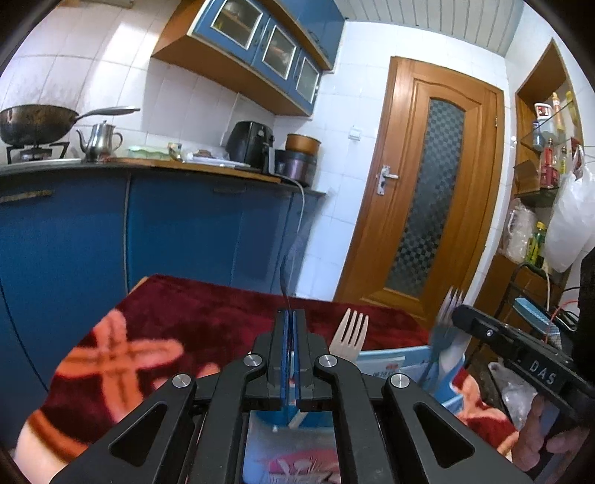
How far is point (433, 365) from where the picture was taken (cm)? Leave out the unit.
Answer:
16.8
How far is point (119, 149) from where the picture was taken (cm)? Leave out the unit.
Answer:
70.0
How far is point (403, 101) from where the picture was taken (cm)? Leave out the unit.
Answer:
106.4
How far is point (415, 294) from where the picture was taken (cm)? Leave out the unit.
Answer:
130.6
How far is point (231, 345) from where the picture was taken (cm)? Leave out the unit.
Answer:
26.8
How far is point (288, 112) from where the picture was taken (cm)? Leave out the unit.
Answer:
141.9
